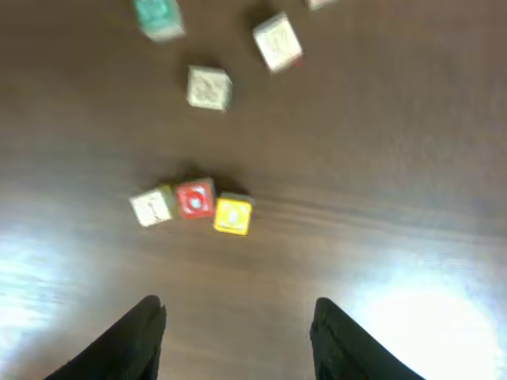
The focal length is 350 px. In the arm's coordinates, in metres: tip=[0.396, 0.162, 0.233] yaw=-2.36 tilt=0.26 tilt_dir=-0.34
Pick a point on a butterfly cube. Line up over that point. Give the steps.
Butterfly cube: at (275, 36)
Spot straight below the gripper: (265, 175)
Gap right in the picture: about 0.007 m
Gap up in the picture: about 0.119 m
Picture right, in the arm's axes = (cos(yaw), sin(yaw)) = (cos(-2.36), sin(-2.36)) = (-0.710, -0.704)
Picture up, in the arm's axes = (-sin(yaw), cos(yaw)) = (0.704, -0.710)
Move = gap right * picture right + gap up * picture up = 0.007 * (-0.710, -0.704) + 0.119 * (0.704, -0.710) = (0.079, -0.089) m
Target = tip + move = (0.396, 0.162) + (0.079, -0.089) = (0.475, 0.073) m
Length of the move = sqrt(0.079^2 + (-0.089)^2) = 0.119 m
Lined up before the move (within 0.02 m)? 0.119 >= 0.02, so no
